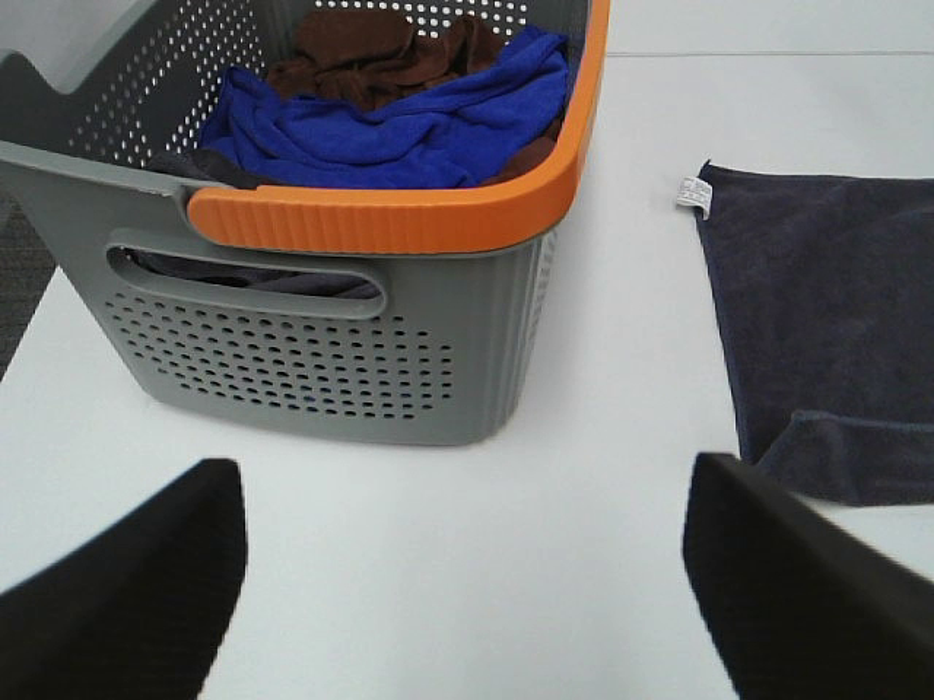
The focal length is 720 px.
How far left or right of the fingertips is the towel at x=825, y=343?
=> Approximately 23.3 cm right.
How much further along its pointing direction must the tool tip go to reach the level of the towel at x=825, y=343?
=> The towel at x=825, y=343: 31.9 cm.
